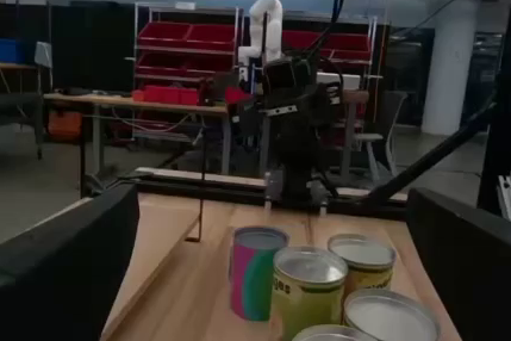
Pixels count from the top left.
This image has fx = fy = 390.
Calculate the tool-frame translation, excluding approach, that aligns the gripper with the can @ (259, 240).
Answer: The sideways and vertical offset from the gripper's axis to the can @ (259, 240) is 0.3 cm right and 19.9 cm down.
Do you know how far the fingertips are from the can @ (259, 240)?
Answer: The fingertips are 34.1 cm from the can @ (259, 240).
